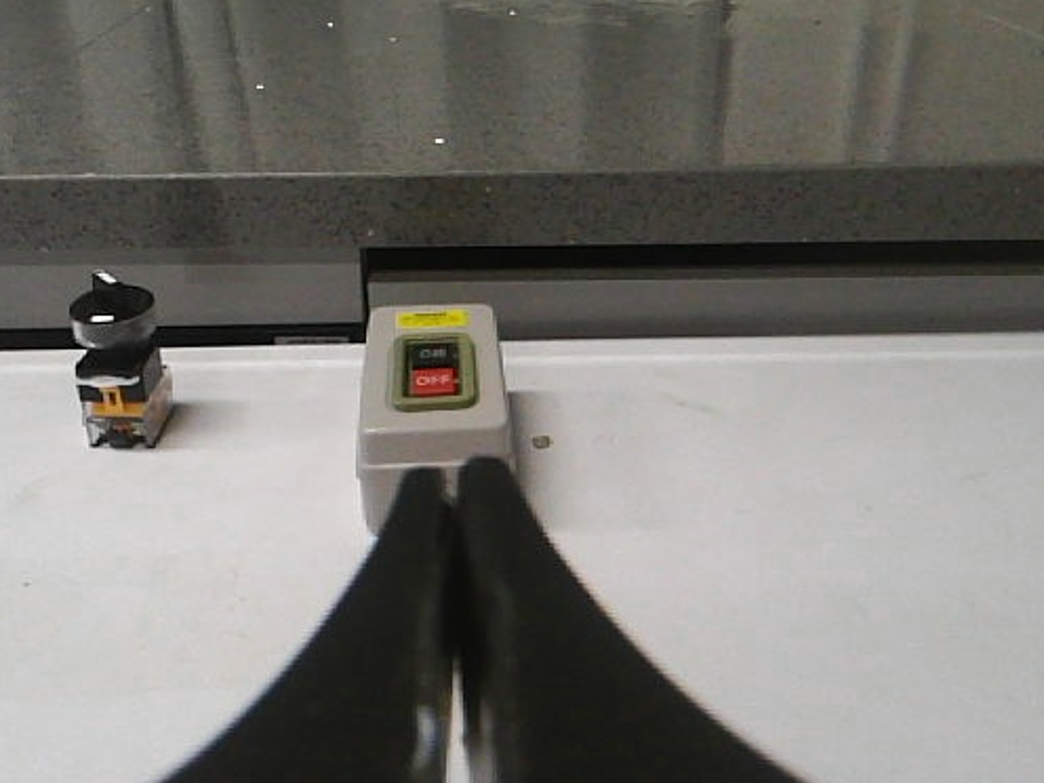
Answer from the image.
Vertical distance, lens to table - 26.0 cm
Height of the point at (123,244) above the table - 6.1 cm
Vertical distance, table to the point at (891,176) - 9.1 cm
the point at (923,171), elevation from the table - 9.4 cm
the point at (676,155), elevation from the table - 9.5 cm
